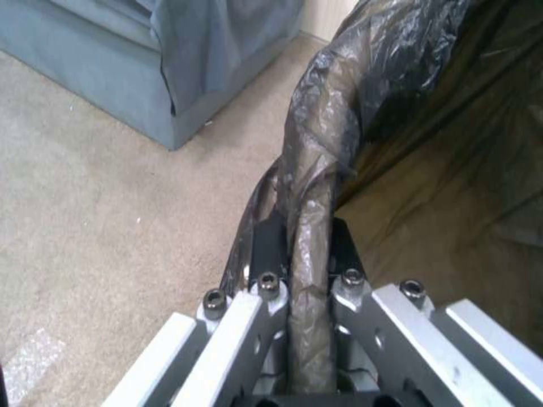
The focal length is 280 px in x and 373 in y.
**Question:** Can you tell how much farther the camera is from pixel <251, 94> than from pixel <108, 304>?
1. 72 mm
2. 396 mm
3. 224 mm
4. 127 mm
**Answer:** 2

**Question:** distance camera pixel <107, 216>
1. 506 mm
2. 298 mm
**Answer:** 1

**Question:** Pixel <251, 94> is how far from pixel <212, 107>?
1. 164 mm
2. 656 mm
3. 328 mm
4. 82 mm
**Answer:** 1

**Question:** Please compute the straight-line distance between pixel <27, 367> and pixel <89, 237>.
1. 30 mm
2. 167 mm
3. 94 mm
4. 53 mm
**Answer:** 2

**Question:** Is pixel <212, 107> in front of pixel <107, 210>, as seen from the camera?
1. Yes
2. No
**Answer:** 2

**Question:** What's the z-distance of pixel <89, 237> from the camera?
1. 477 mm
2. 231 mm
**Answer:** 1

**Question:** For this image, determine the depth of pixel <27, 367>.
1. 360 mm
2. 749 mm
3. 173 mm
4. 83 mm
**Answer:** 1

